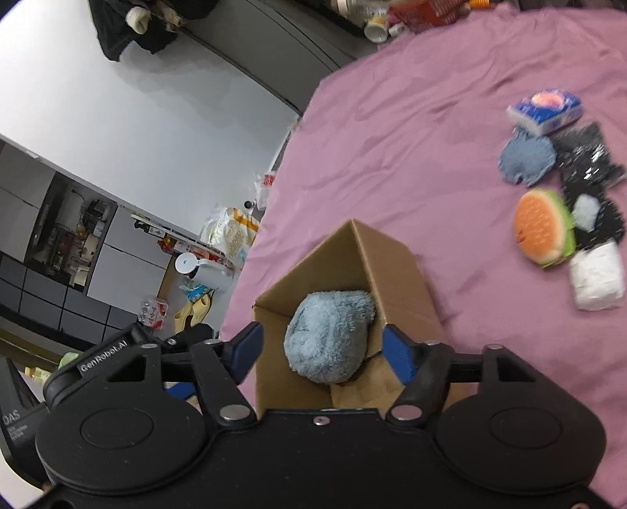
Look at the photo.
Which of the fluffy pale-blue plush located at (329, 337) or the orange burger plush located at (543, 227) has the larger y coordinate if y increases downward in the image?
The fluffy pale-blue plush
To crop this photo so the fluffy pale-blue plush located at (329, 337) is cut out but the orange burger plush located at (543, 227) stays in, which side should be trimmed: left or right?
Left
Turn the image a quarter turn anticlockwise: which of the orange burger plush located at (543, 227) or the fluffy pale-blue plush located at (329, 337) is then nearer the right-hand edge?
The fluffy pale-blue plush
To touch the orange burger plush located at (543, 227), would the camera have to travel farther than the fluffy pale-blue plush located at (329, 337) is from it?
No
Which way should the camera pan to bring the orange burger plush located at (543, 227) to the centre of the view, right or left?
Right
